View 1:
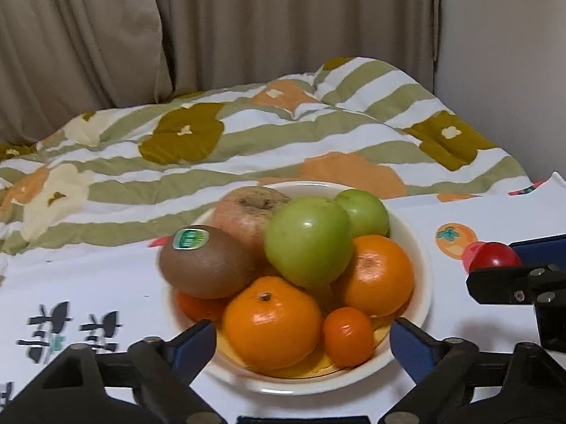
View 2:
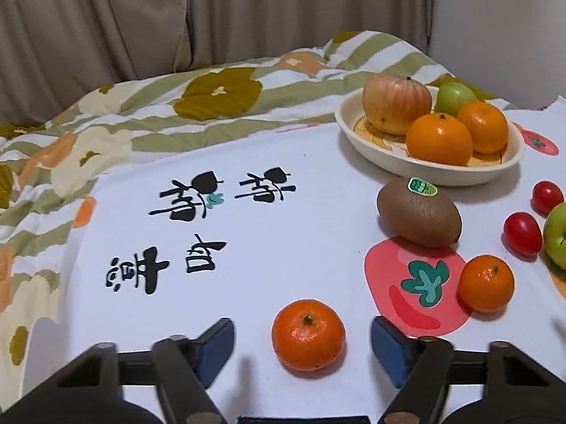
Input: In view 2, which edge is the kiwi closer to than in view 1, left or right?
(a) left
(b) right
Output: b
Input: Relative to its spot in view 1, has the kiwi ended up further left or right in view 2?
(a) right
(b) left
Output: a
